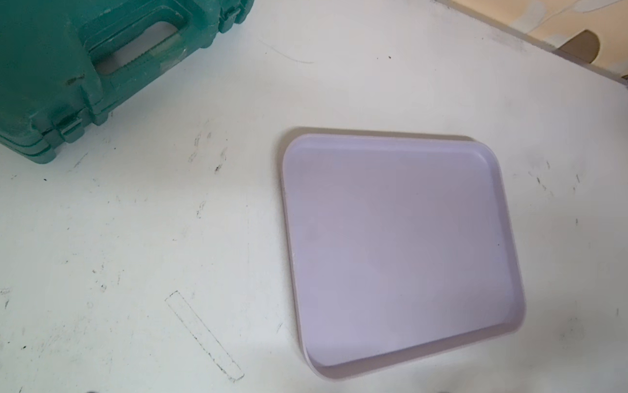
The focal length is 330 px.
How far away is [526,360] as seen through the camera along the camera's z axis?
1.400 feet

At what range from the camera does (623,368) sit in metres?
0.519

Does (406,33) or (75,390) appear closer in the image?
(75,390)

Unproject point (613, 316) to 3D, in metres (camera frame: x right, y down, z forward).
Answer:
(0.436, 0.170, 0.534)

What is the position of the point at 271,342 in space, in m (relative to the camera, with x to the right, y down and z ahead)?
(-0.039, 0.122, 0.280)

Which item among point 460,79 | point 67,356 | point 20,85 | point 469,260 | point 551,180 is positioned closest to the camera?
point 20,85

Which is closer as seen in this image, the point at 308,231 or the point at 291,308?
the point at 291,308

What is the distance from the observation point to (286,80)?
34.9 cm

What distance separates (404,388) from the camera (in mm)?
334

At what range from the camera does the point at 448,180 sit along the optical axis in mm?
425

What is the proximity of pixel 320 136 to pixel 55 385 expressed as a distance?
29.5 cm

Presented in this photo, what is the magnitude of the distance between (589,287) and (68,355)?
2.136 ft

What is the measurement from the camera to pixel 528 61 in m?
0.574

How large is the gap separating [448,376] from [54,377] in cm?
37.2

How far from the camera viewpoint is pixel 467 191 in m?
0.436

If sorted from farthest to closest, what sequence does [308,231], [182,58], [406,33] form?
[406,33] > [308,231] > [182,58]

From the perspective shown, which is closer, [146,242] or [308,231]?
[146,242]

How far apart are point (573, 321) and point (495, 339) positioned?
159mm

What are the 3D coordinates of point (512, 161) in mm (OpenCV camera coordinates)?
(269, -41, 500)

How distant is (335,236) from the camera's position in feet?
1.093

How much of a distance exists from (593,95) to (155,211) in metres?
0.737

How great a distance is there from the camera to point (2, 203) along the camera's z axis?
0.684ft

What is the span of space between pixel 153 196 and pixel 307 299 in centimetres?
16.3
